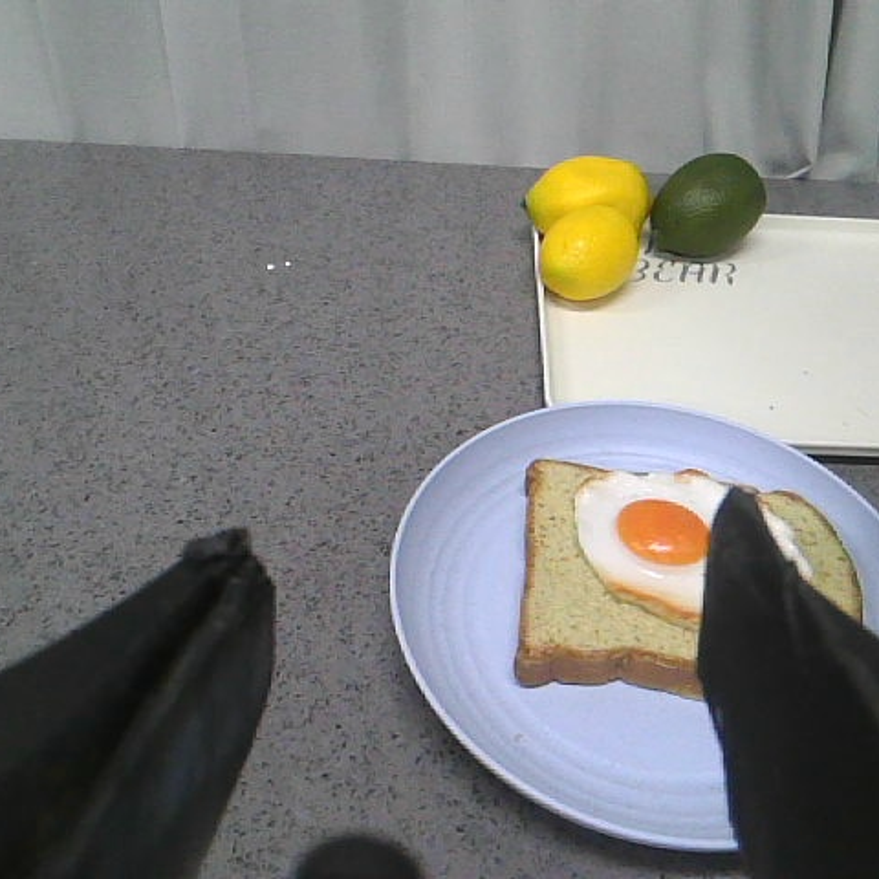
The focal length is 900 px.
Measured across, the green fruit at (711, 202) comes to 8.0 centimeters.
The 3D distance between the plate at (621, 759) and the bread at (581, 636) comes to 4.7 centimeters.
